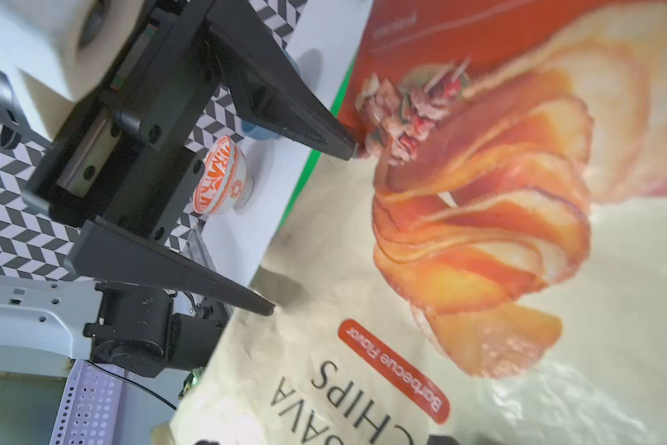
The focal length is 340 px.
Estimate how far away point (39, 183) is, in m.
0.12
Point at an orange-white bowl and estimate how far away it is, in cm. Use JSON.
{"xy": [220, 179], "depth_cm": 45.7}
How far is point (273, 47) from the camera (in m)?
0.14
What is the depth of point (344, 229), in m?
0.14
